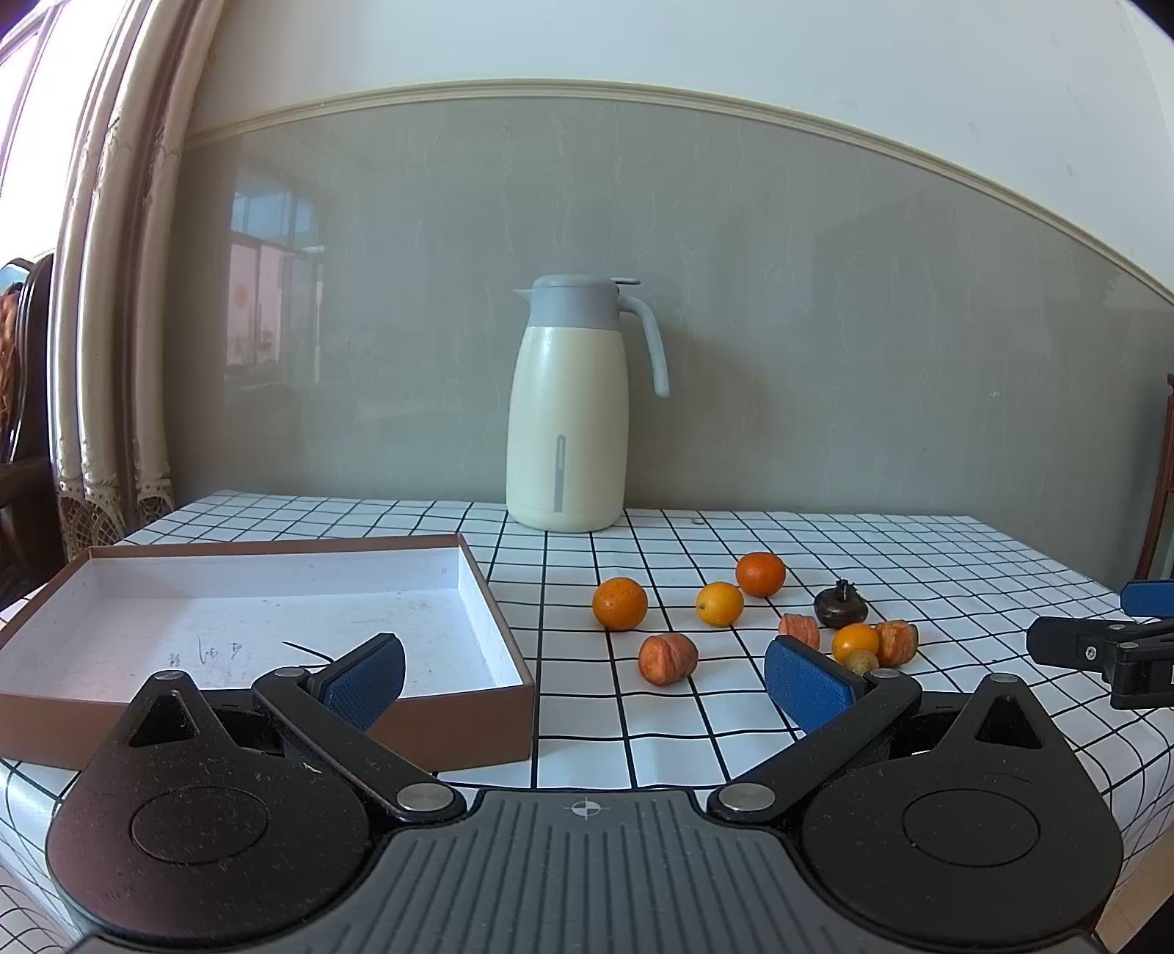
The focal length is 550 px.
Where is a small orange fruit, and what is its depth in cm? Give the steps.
Pixel: (621, 601)
Opposite edges: (591, 603), (647, 603)
Size in the image = 647 - 591 = 56 px
Actual size ~ 4.0 cm
Depth = focal length * actual size / size in the image = 550 * 4.0 / 56 = 39.3 cm
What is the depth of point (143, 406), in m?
0.57
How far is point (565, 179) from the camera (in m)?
0.61
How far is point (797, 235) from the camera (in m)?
0.64
